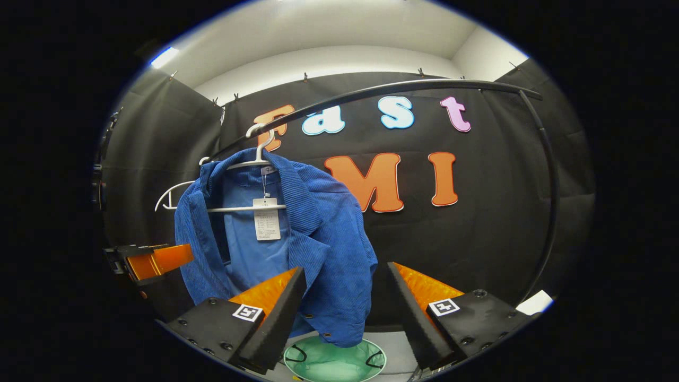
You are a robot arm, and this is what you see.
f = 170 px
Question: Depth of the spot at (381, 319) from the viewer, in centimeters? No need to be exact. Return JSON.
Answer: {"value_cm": 82}

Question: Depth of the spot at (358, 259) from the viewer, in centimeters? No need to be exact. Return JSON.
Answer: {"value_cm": 35}

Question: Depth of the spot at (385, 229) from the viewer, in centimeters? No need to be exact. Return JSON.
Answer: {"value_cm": 81}

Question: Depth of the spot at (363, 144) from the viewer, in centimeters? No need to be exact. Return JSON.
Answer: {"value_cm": 81}

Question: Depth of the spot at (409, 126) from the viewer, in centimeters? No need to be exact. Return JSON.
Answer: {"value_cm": 77}

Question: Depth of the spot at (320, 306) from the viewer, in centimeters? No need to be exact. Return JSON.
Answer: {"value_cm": 35}

